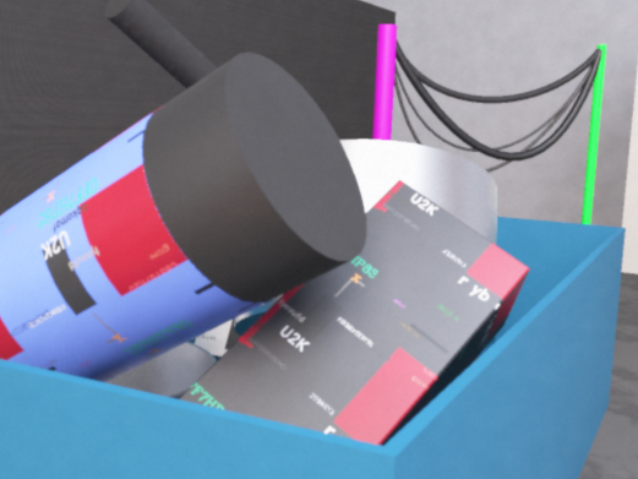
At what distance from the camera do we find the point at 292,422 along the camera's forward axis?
33.3cm

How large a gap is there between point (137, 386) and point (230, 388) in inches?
10.86

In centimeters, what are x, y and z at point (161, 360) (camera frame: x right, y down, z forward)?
(-11.5, 8.8, 58.6)

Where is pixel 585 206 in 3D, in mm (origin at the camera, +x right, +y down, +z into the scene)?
(367, -45, 1115)

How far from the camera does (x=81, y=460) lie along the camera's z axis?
26.4cm

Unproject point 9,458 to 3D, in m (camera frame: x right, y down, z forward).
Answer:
(-0.107, 0.076, 0.279)

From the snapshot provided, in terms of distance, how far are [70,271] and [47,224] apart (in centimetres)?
2.2

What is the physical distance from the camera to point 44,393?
268 mm

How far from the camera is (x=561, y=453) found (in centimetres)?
50.7

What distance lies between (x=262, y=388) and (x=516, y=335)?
0.361 ft

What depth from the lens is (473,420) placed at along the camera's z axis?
28.8cm

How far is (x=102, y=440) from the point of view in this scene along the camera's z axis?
0.849 feet

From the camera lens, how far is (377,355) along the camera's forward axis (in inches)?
13.67

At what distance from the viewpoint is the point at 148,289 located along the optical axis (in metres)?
0.296

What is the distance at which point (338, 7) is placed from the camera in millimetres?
1627
